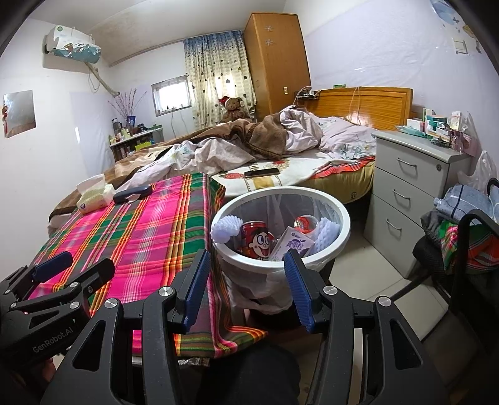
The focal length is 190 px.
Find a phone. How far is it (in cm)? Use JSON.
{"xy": [264, 172], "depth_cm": 84.8}
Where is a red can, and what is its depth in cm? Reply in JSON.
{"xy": [255, 236], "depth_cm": 32.5}
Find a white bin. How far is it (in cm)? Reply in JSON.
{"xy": [257, 283], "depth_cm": 24.4}
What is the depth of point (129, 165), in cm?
123.4
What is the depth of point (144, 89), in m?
2.17
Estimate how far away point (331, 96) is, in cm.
137.1
